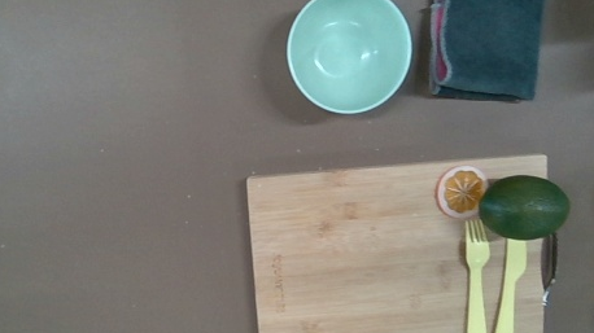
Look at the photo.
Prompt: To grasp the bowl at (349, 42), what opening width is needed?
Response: The real-world width of the bowl at (349, 42) is close to 11.7 centimeters.

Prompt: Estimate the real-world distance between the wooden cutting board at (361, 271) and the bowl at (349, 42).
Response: The distance from the wooden cutting board at (361, 271) to the bowl at (349, 42) is 24.8 centimeters.

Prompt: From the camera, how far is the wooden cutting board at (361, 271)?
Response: Seen from the camera, the wooden cutting board at (361, 271) lies at a depth of 55.7 centimeters.

